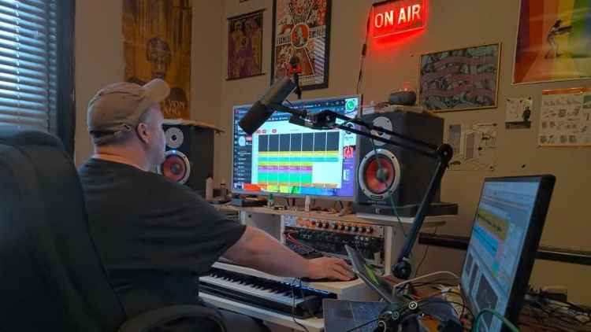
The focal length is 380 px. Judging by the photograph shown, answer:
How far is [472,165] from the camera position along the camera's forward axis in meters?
1.60

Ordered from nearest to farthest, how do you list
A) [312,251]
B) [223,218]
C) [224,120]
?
[223,218]
[312,251]
[224,120]

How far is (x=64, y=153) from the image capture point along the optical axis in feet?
2.26

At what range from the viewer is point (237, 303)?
140 centimetres

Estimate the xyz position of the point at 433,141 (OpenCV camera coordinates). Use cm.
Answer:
(51, -9, 139)

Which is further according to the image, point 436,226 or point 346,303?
point 436,226

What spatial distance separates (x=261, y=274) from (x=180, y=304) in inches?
14.6

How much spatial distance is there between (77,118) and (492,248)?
6.51ft

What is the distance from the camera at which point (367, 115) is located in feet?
4.62

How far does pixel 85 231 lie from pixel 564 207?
1559 millimetres

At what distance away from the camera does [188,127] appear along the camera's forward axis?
190 centimetres

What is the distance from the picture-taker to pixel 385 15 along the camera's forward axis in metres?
1.83

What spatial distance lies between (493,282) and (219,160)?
6.91ft

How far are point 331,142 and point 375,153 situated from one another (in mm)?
307

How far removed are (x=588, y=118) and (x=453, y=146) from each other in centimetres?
47

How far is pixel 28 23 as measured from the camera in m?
1.83

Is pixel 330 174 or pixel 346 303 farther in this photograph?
pixel 330 174

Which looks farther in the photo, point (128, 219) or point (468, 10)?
point (468, 10)

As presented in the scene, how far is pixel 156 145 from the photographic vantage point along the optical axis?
127 centimetres

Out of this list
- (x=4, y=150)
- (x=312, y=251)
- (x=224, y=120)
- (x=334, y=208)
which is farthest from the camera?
(x=224, y=120)

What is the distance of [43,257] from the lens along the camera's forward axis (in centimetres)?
63

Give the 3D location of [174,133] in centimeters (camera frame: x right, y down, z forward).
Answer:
(-61, -16, 189)

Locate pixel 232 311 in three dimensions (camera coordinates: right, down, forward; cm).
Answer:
(-24, 55, 143)
